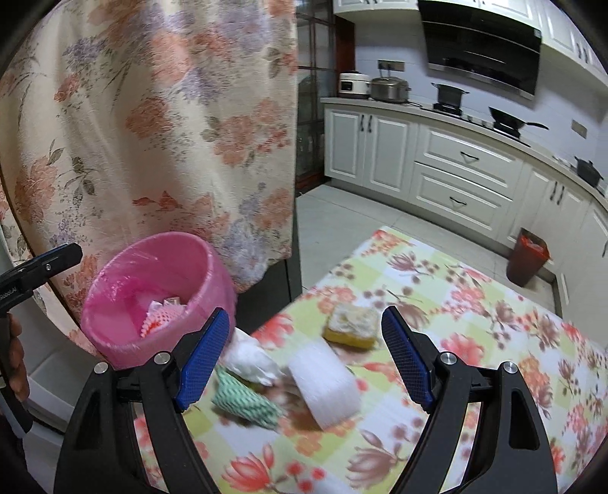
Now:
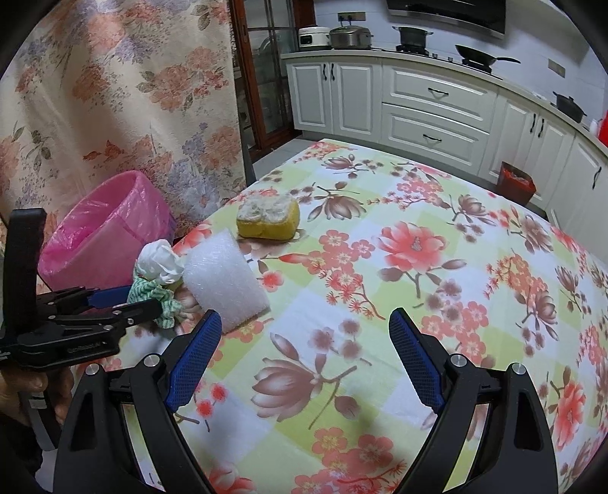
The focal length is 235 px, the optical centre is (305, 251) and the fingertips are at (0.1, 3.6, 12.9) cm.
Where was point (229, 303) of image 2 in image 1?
[330, 407]
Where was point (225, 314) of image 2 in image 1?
[325, 414]
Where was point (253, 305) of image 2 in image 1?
[348, 408]
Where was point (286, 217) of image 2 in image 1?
[373, 333]
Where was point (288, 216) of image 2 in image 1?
[374, 331]
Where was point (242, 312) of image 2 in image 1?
[338, 413]
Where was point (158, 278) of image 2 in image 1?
[254, 378]
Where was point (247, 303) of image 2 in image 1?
[344, 407]
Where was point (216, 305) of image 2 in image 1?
[318, 407]
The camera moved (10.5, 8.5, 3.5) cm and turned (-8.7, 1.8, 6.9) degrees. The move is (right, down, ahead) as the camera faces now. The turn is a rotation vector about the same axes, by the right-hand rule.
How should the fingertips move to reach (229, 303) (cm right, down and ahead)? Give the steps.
In image 1: (330, 407)
Lens distortion: too large to triangulate
Depth ≈ 18.2 cm
Right of the camera ≈ -6.2 cm
Down from the camera ≈ 4.3 cm
From the fingertips = (right, down, depth) - fingertips = (-6.2, 4.3, 18.2) - (0.1, 3.6, 12.9) = (-6.3, 0.7, 5.3) cm
Would the fingertips close on that exact spot? no
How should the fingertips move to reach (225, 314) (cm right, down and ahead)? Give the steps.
In image 1: (325, 414)
Lens distortion: too large to triangulate
Depth ≈ 18.4 cm
Right of the camera ≈ -6.7 cm
Down from the camera ≈ 5.3 cm
From the fingertips = (right, down, depth) - fingertips = (-6.7, 5.3, 18.4) - (0.1, 3.6, 12.9) = (-6.8, 1.7, 5.5) cm
Would the fingertips close on that exact spot? no
